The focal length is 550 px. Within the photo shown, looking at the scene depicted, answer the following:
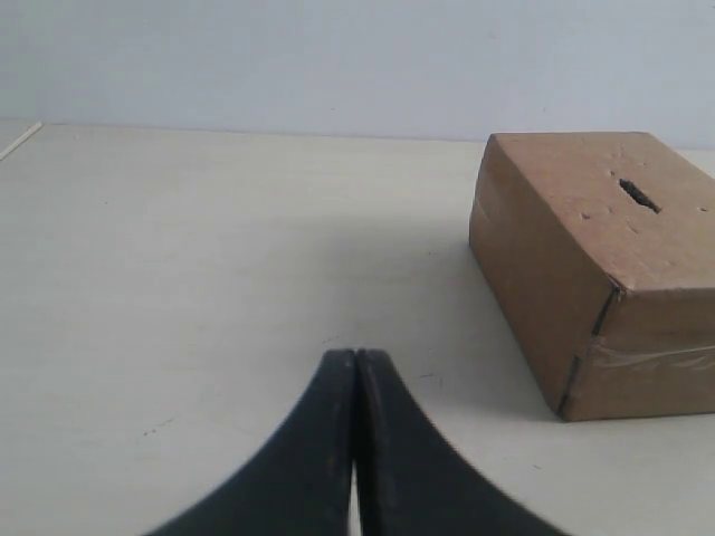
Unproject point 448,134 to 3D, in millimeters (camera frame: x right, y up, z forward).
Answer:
(115, 134, 677)

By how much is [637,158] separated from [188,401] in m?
0.347

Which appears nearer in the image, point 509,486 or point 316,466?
point 316,466

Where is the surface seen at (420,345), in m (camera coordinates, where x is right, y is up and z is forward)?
(0.045, -0.070, 0.377)

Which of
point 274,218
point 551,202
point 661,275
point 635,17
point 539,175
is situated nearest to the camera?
point 661,275

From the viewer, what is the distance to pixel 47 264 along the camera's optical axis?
1.429 feet

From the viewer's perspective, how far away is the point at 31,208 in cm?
50.4

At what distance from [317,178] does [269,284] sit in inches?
7.27

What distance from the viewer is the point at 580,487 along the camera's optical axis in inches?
11.58

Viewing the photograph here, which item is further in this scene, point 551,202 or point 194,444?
point 551,202

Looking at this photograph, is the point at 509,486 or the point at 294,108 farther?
the point at 294,108

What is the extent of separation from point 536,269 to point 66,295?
1.088ft

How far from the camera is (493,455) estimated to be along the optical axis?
0.308 m

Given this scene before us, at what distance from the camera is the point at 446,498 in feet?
0.217

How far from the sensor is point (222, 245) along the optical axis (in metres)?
0.467

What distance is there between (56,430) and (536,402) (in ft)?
0.918

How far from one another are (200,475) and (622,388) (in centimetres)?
23.5

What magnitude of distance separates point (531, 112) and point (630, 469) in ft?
1.504

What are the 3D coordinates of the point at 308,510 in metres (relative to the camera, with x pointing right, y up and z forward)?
(-0.005, -0.030, 0.062)

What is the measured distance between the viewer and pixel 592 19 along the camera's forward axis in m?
0.598

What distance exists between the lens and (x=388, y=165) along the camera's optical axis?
0.611m

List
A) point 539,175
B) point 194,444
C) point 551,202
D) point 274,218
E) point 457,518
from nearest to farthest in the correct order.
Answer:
point 457,518 → point 194,444 → point 551,202 → point 539,175 → point 274,218

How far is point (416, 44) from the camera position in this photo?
24.01 inches
